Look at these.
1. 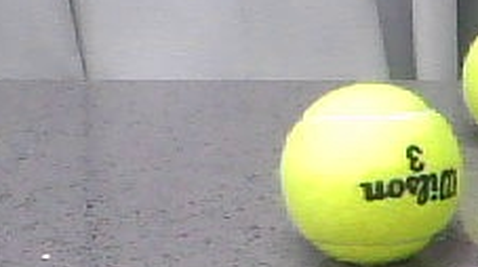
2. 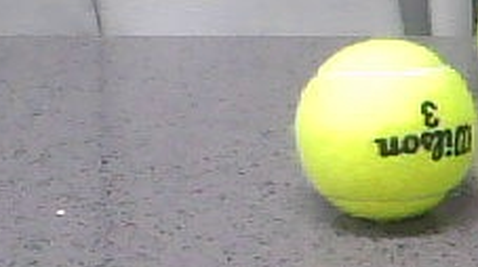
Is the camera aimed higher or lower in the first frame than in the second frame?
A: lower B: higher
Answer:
B: higher
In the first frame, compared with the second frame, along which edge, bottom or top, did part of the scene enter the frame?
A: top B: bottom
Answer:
A: top
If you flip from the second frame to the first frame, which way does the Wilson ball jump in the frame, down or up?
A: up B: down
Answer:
B: down
